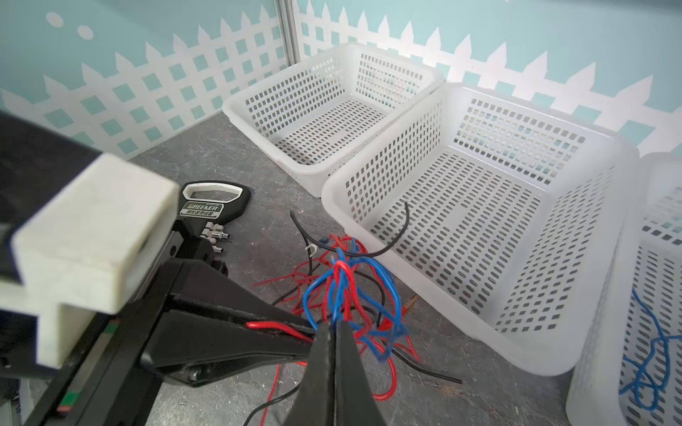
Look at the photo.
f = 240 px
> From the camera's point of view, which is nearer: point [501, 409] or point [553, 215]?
Point [501, 409]
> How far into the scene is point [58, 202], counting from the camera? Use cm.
5.6 cm
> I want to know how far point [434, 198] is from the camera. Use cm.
39.6 cm
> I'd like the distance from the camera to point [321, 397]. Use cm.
6.2 cm
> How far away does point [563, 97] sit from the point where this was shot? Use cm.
37.5 cm
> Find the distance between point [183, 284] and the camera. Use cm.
11.9 cm
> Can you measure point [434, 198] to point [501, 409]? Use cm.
25.5 cm
